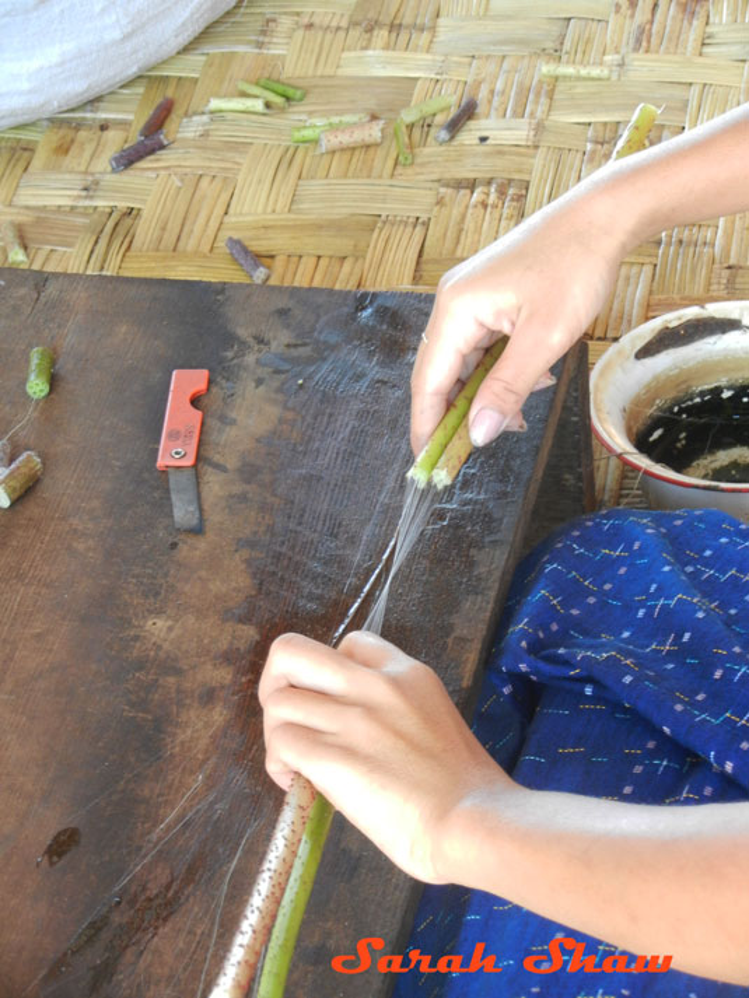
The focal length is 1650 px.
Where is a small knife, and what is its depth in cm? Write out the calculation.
Pixel: (184, 447)
Endpoints: (182, 529), (184, 368)
Size in the image = sqrt((184 - 182)^2 + (529 - 368)^2) = 161 px
Actual size ≈ 11.2 cm
Distance = focal length * actual size / size in the image = 1650 * 11.2 / 161 = 114.8 cm
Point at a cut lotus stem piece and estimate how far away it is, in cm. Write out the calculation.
Pixel: (294, 900)
Endpoints: (266, 997), (324, 798)
Size in the image = sqrt((324 - 266)^2 + (997 - 798)^2) = 207 px
Actual size ≈ 10.7 cm
Distance = focal length * actual size / size in the image = 1650 * 10.7 / 207 = 85.3 cm
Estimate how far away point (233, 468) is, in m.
1.138
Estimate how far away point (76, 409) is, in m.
1.193
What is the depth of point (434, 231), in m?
1.632
